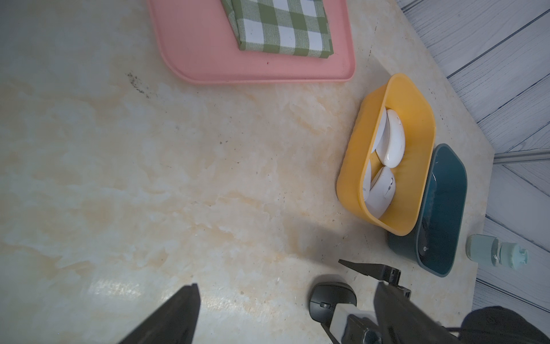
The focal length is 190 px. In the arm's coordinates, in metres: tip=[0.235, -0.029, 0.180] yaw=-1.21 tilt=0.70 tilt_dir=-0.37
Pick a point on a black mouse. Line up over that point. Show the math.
Black mouse: at (329, 293)
Going straight down, the gripper lands at: (215, 228)
Gap right in the image ≈ 0.172 m
Gap up in the image ≈ -0.110 m
Image right, in the arm's axes = (cos(yaw), sin(yaw)) = (cos(-1.21), sin(-1.21)) = (0.353, -0.936)
Image up, in the arm's axes = (-sin(yaw), cos(yaw)) = (0.936, 0.353)
Move = gap right · image right + gap up · image up = 0.172 · (0.353, -0.936) + (-0.110) · (0.936, 0.353) = (-0.042, -0.200) m
New position = tip + move = (0.235, -0.029) + (-0.042, -0.200) = (0.193, -0.229) m
Length of the move = √((-0.042)² + (-0.200)²) = 0.204 m
Lined up before the move (within 0.02 m)? 0.204 ≥ 0.02, so no
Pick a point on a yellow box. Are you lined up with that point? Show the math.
Yellow box: at (398, 96)
Going straight down, the gripper lands at: (215, 228)
Gap right in the image ≈ 0.309 m
Gap up in the image ≈ 0.201 m
Image right, in the arm's axes = (cos(yaw), sin(yaw)) = (cos(-1.21), sin(-1.21)) = (0.353, -0.936)
Image up, in the arm's axes = (-sin(yaw), cos(yaw)) = (0.936, 0.353)
Move = gap right · image right + gap up · image up = 0.309 · (0.353, -0.936) + 0.201 · (0.936, 0.353) = (0.297, -0.218) m
New position = tip + move = (0.235, -0.029) + (0.297, -0.218) = (0.532, -0.247) m
Length of the move = √(0.297² + (-0.218)²) = 0.368 m
Lined up (within 0.02 m)? 0.368 ≥ 0.02, so no
